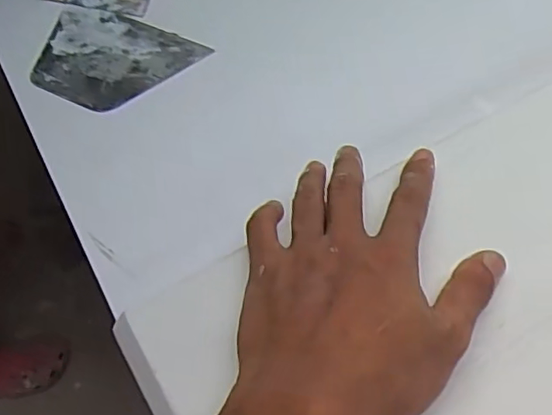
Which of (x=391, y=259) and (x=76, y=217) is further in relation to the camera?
(x=76, y=217)

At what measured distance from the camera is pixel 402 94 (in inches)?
18.70

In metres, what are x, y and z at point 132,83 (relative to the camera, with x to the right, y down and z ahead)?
(-0.113, -0.097, 0.470)

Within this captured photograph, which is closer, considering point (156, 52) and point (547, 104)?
point (547, 104)

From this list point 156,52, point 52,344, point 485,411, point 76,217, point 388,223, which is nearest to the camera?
point 485,411

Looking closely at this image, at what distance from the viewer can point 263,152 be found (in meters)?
0.452

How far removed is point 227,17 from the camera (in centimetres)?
50.3

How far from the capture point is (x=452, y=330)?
28.2 cm

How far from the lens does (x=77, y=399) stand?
51.66 inches

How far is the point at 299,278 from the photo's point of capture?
11.69 inches

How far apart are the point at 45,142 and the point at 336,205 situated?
229 mm

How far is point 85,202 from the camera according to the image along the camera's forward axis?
1.323 ft

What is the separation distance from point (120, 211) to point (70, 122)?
90 millimetres

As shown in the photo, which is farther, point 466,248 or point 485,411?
point 466,248

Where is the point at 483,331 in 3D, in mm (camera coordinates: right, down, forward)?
(107, 64, 312)

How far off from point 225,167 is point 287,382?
21.2 cm

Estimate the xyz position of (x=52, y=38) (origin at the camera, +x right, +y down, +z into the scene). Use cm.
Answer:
(-18.7, -14.1, 50.0)

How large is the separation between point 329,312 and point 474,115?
0.211 metres

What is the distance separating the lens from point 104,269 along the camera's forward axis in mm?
380

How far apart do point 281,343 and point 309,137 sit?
223 millimetres

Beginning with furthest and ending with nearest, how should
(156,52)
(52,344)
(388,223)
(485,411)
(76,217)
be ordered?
(52,344) > (156,52) > (76,217) > (388,223) > (485,411)

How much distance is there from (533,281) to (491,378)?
6.4 cm

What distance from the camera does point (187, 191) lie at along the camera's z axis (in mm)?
420
